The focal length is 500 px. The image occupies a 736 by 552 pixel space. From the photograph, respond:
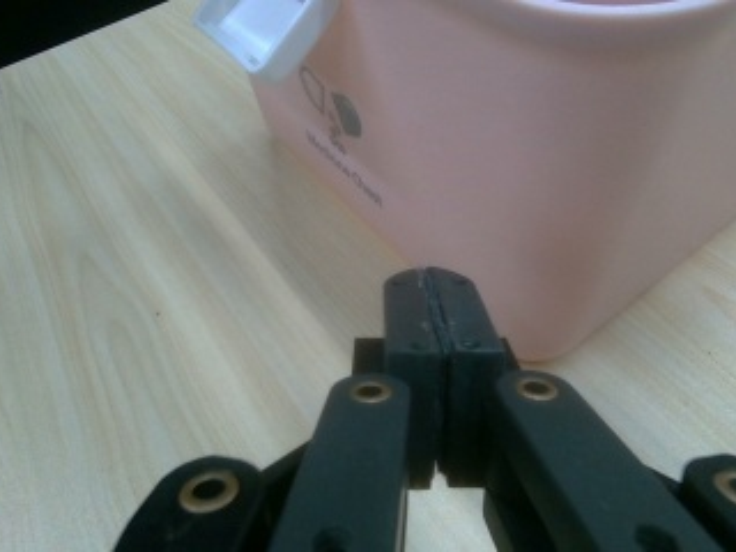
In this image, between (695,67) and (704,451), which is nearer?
(695,67)

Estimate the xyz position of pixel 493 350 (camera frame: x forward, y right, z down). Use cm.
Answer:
(7.8, 2.0, 1.2)

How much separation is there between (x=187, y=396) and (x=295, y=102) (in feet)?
0.42

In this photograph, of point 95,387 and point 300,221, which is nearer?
point 95,387

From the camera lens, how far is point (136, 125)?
31.0 cm

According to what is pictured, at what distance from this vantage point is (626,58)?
82 millimetres

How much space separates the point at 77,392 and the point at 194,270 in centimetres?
6.8

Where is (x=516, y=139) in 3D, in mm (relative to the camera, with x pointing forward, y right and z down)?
(108, 32, -30)

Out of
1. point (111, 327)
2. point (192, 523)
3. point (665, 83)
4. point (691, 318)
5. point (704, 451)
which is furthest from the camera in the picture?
point (111, 327)

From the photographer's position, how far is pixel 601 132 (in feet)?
0.32

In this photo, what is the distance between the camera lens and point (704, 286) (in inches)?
7.56

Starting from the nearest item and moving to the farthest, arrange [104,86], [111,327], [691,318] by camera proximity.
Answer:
[691,318], [111,327], [104,86]

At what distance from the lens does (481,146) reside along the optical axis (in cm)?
11.9

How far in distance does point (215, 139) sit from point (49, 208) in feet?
0.31

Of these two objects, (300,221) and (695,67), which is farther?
(300,221)

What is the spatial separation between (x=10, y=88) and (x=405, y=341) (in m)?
0.41

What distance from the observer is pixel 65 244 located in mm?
253

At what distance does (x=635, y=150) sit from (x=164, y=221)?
0.22 meters

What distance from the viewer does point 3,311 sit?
23.1 centimetres

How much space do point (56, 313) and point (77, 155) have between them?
0.12m

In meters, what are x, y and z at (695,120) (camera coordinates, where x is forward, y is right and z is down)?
(0.105, 0.070, -0.033)

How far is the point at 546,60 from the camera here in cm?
8.8

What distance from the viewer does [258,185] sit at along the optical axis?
26.1cm
